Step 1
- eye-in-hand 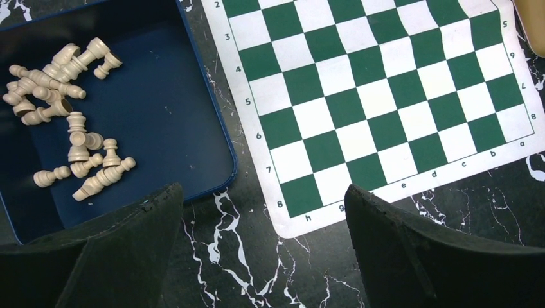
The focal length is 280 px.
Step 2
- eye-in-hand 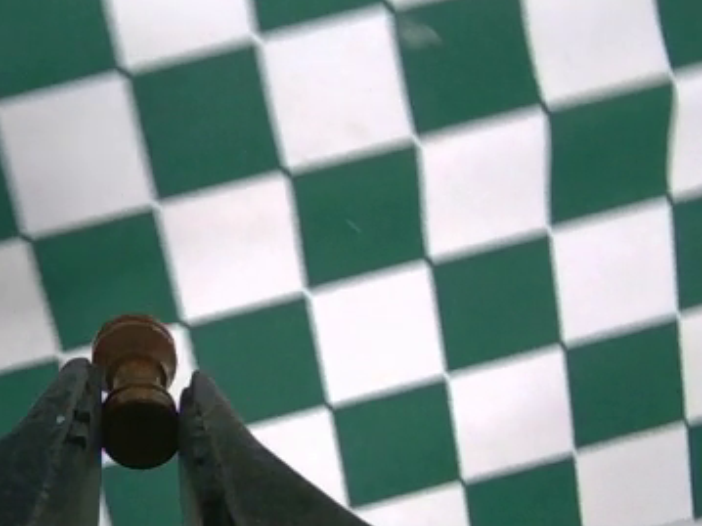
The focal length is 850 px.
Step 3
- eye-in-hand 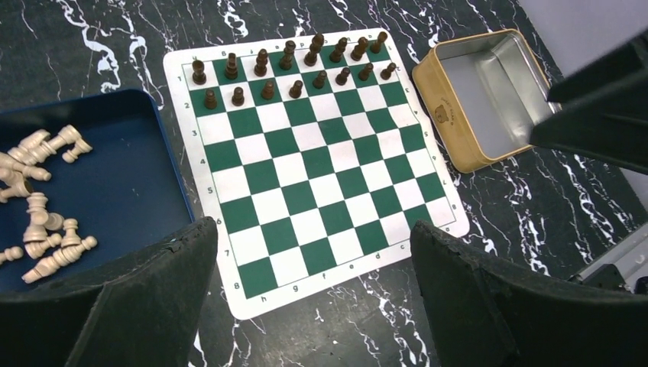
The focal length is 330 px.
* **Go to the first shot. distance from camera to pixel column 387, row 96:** 30.2 cm
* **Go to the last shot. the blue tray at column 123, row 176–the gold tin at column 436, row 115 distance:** 41.6 cm
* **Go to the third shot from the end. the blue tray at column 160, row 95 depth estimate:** 28.3 cm
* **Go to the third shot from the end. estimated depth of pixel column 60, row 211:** 27.0 cm
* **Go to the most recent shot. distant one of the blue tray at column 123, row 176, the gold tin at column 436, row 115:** the gold tin
